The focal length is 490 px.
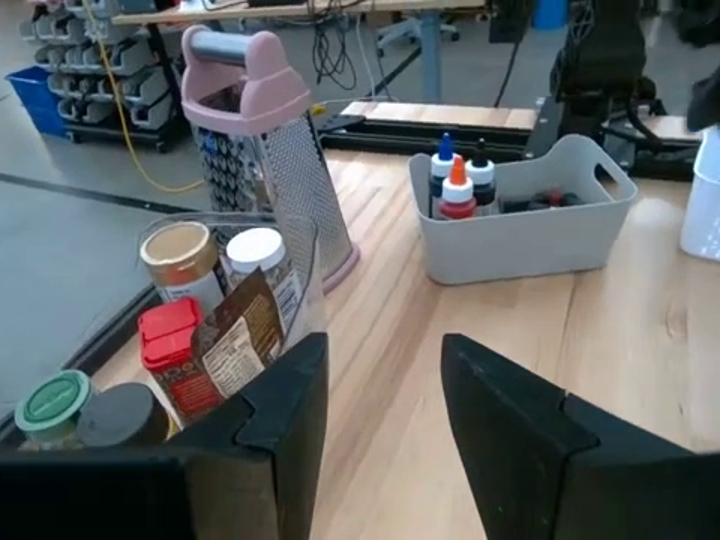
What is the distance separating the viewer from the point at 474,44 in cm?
367.7

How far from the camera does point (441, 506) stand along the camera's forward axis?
0.32 meters

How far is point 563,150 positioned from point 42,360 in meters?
1.83

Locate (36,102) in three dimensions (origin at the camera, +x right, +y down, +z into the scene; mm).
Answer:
(-2255, -1167, 3289)

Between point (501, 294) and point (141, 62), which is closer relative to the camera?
point (501, 294)

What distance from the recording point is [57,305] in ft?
6.26

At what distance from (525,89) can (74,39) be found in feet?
8.63

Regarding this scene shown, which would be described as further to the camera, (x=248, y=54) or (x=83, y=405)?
(x=248, y=54)

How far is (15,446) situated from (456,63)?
11.584 feet

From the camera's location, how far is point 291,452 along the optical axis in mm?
69

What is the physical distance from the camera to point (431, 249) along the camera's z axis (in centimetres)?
46.0

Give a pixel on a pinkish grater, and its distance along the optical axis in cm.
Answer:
(264, 150), 40.5 cm

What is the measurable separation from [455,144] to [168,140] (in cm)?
272.3

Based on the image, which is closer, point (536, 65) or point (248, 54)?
point (248, 54)

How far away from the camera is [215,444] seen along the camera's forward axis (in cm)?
6.0

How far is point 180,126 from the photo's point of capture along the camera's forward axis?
3040 mm

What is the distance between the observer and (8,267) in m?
2.15

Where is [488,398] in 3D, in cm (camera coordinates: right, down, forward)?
(2.1, 2.1, 7.9)
